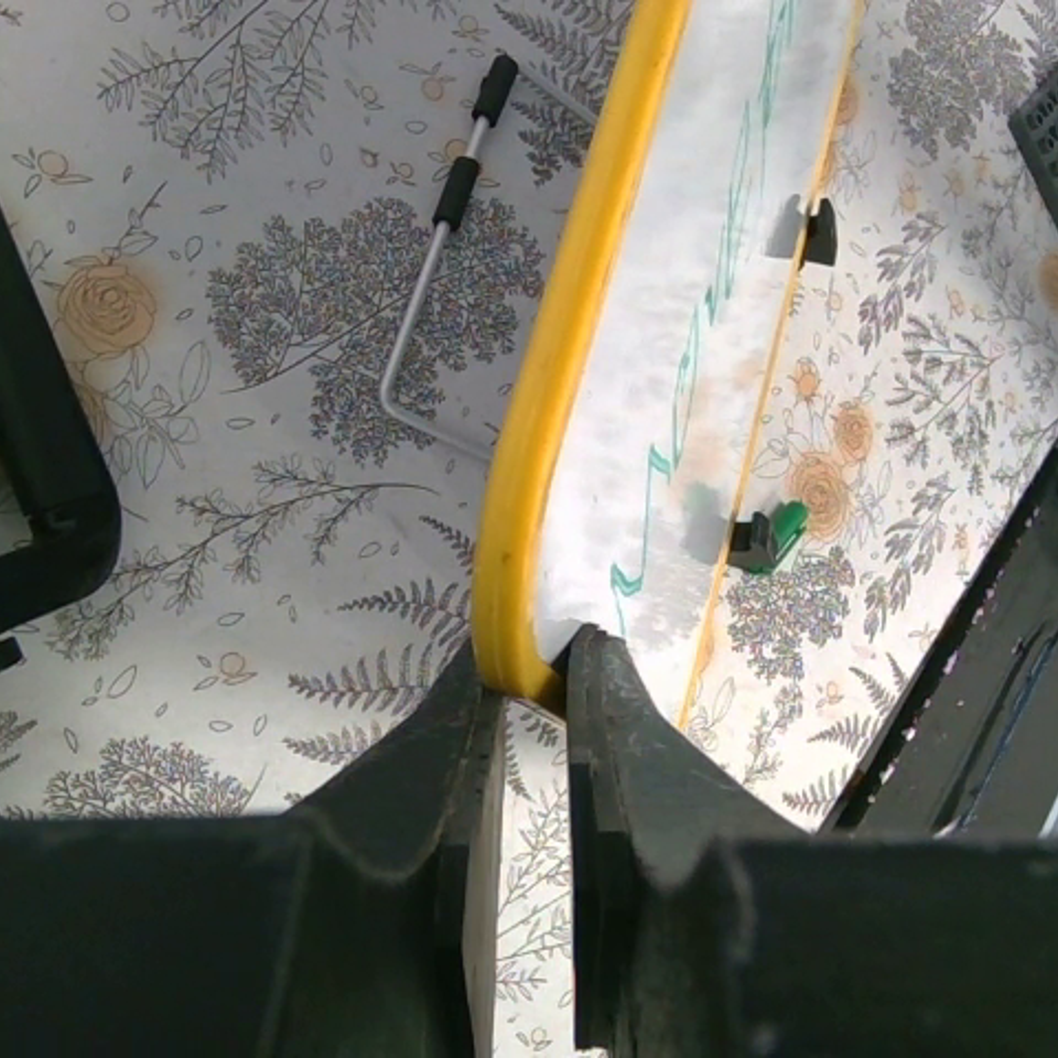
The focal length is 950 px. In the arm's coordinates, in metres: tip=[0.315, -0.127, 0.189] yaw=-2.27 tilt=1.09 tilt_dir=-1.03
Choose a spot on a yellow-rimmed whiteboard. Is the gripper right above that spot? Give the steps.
Yellow-rimmed whiteboard: pixel (629, 424)
Where the gripper would land: (255, 656)
Error right in the picture ≈ 0.013 m
Error up in the picture ≈ 0.039 m
Picture right, in the arm's axes = (cos(yaw), sin(yaw)) = (cos(-2.27), sin(-2.27)) = (-0.644, -0.765)
Picture up, in the arm's axes = (-sin(yaw), cos(yaw)) = (0.765, -0.644)
Move = error right × picture right + error up × picture up = 0.013 × (-0.644, -0.765) + 0.039 × (0.765, -0.644) = (0.021, -0.035) m
Target = tip + move = (0.315, -0.127) + (0.021, -0.035) = (0.336, -0.162) m
Distance to move = √(0.021² + (-0.035)²) = 0.041 m
Lined up (within 0.02 m)? 0.041 ≥ 0.02, so no
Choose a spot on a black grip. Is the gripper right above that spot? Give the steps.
Black grip: pixel (494, 93)
Where the gripper would land: (255, 656)
Error right in the picture ≈ 0.078 m
Error up in the picture ≈ 0.210 m
Picture right, in the arm's axes = (cos(yaw), sin(yaw)) = (cos(-2.27), sin(-2.27)) = (-0.644, -0.765)
Picture up, in the arm's axes = (-sin(yaw), cos(yaw)) = (0.765, -0.644)
Move = error right × picture right + error up × picture up = 0.078 × (-0.644, -0.765) + 0.210 × (0.765, -0.644) = (0.110, -0.195) m
Target = tip + move = (0.315, -0.127) + (0.110, -0.195) = (0.425, -0.322) m
Distance to move = √(0.110² + (-0.195)²) = 0.224 m
Lined up (within 0.02 m)? 0.224 ≥ 0.02, so no
